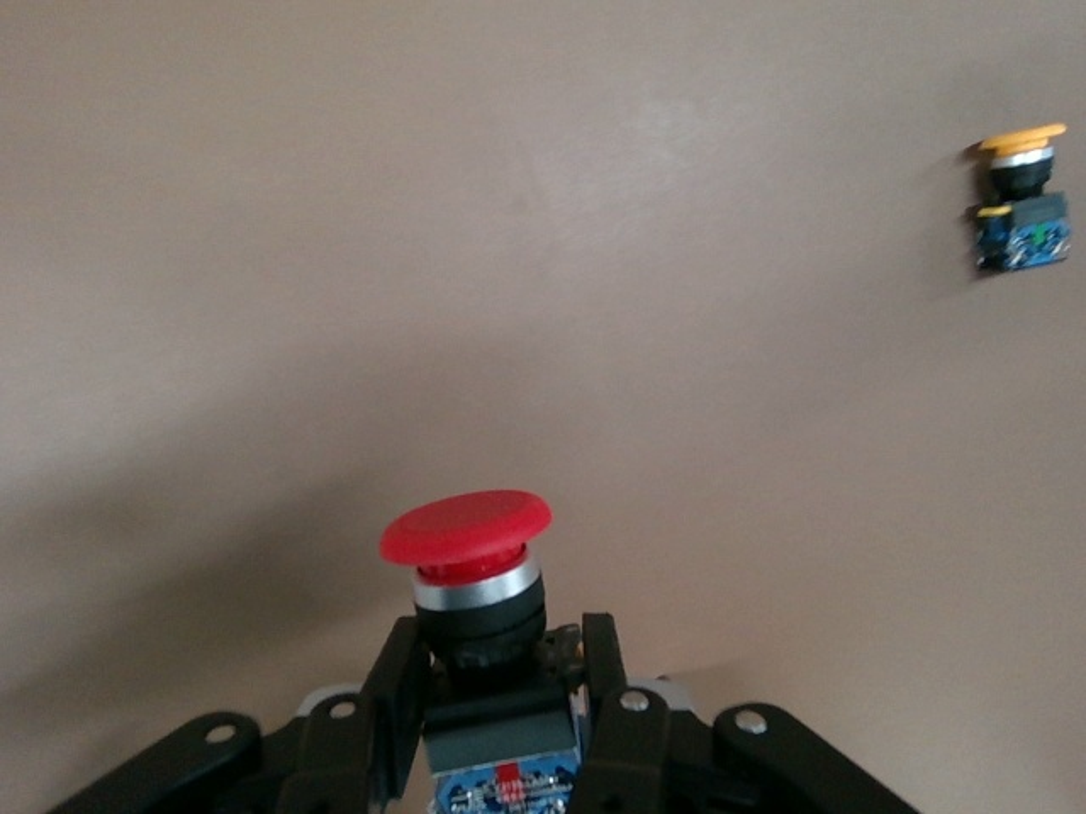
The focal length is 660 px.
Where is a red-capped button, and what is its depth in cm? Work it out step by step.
Position in the image: (465, 538)
Opposite edges: (382, 554), (550, 521)
Apparent size = √((550 − 382)² + (554 − 521)²) = 171 px
Actual size ≈ 3.8 cm
Distance = focal length × actual size / apparent size = 660 × 3.8 / 171 = 14.7 cm
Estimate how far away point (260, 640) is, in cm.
41.1
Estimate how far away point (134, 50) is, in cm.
34.1
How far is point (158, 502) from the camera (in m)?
0.388
